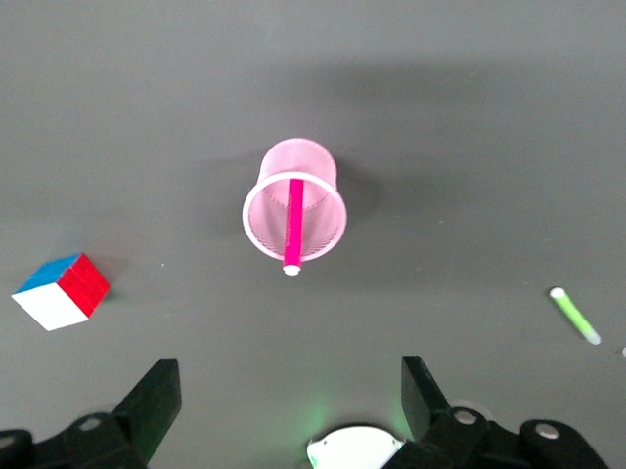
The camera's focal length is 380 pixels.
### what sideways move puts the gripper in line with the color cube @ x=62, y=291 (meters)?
left by 0.278 m

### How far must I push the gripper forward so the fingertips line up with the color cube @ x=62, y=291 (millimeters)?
261 mm

